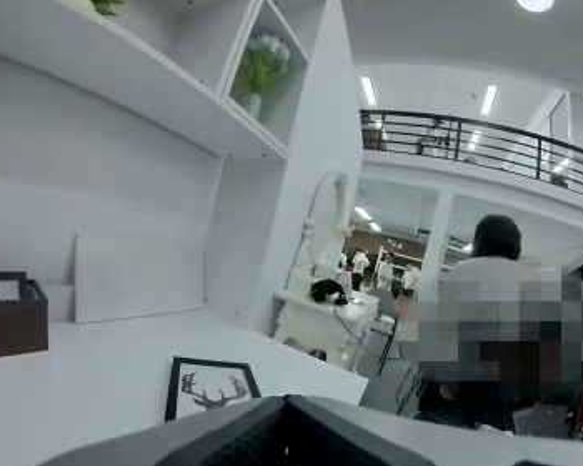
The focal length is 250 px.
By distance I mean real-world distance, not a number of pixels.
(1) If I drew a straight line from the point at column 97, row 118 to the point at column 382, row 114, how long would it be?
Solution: I'd say 468 cm.
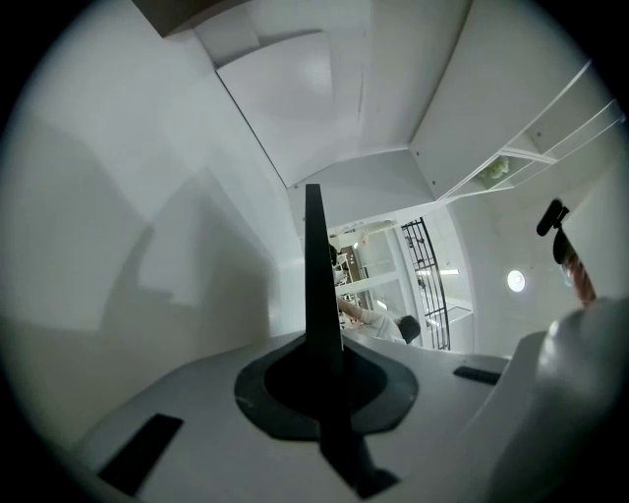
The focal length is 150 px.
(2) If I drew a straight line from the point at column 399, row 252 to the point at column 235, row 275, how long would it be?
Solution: I'd say 419 cm.
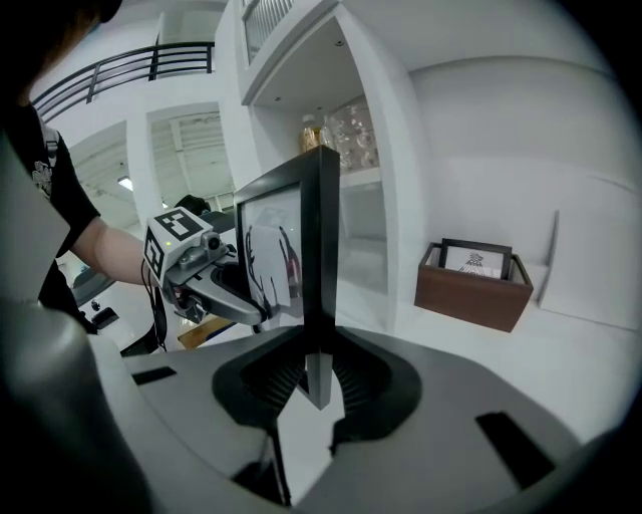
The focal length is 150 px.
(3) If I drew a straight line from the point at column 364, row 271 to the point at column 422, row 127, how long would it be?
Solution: I'd say 38 cm.
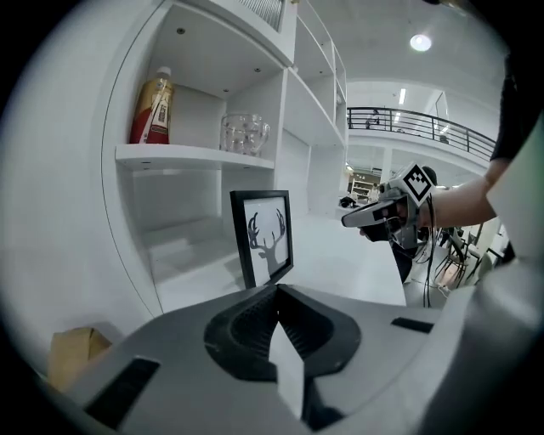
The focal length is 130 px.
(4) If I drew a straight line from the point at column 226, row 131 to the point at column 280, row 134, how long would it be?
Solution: I'd say 11 cm.
